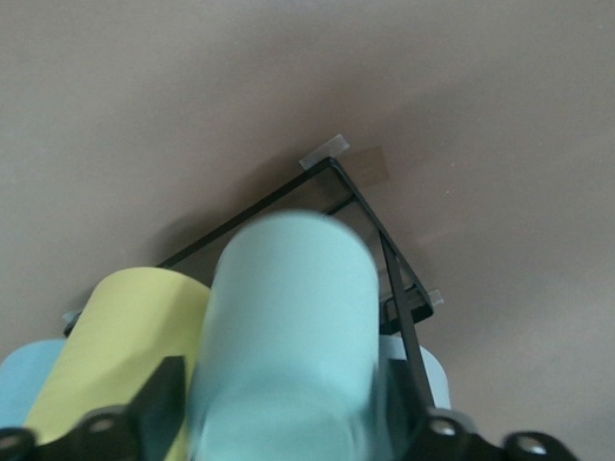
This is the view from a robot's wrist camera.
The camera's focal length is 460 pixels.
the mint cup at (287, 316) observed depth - 14.2 centimetres.
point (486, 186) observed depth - 28.1 centimetres.
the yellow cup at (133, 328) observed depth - 19.5 centimetres.
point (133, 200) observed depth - 29.0 centimetres.
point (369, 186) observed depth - 28.3 centimetres.
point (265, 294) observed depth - 15.1 centimetres.
